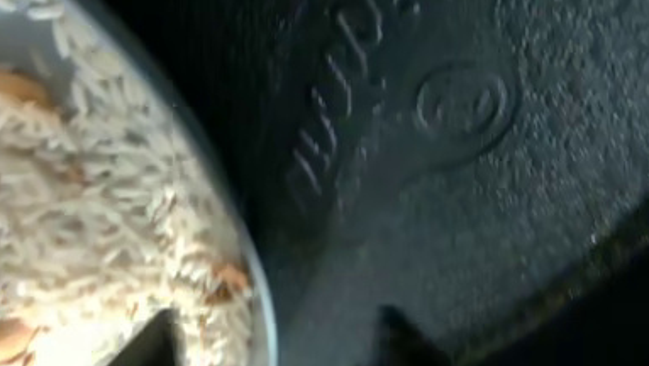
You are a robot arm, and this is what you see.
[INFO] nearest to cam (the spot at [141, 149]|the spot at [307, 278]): the spot at [141, 149]
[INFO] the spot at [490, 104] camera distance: 3.8in
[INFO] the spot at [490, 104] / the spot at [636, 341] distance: 2.1in
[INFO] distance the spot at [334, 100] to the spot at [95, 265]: 2.2in
